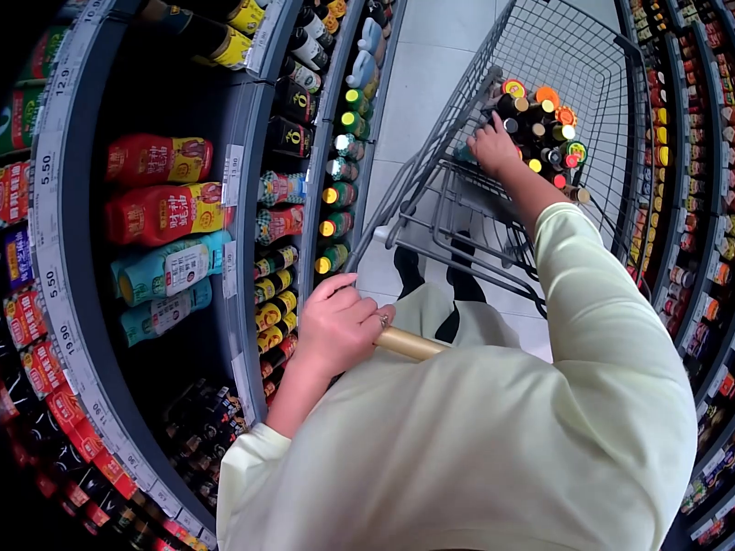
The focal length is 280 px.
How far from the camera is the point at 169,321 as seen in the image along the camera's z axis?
1.303ft

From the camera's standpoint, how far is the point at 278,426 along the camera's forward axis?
0.966ft

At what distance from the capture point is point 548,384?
0.163m

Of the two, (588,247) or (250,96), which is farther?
(250,96)

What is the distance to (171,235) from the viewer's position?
313 mm

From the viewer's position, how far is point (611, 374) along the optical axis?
0.116 meters

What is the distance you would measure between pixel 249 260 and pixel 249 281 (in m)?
0.039

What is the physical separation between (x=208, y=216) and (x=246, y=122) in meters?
0.169

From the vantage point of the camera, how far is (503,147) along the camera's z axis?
0.410 m

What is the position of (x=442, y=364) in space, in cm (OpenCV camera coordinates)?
(6.3, 7.6, 22.5)

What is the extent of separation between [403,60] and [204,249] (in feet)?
3.920

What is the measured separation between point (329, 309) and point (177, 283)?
0.821 feet

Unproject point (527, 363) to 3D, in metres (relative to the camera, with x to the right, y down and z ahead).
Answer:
(0.130, 0.074, 0.196)

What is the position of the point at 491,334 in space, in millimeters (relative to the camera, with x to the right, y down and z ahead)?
(223, 110, 468)

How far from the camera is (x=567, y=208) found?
0.833 ft

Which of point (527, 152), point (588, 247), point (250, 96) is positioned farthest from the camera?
point (527, 152)

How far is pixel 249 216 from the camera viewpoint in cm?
45.0

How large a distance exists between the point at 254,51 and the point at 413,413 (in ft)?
1.743

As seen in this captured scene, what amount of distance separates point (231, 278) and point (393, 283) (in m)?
0.885

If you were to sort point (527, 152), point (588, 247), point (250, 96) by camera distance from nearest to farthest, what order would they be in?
point (588, 247) < point (250, 96) < point (527, 152)

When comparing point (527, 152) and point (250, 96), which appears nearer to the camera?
point (250, 96)

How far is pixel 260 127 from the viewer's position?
0.401 meters

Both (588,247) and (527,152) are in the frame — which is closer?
(588,247)
